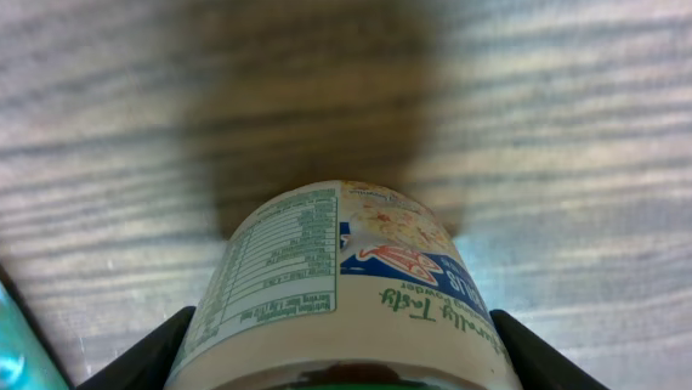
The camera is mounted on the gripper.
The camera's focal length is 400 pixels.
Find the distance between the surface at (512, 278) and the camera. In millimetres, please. Approx. 120 mm.
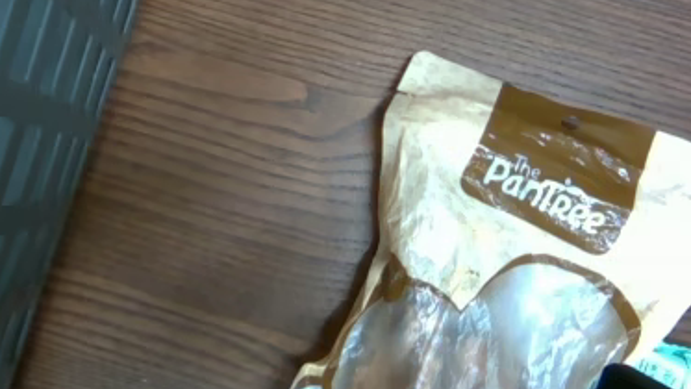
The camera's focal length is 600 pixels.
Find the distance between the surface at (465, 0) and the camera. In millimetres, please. Approx. 313 mm.
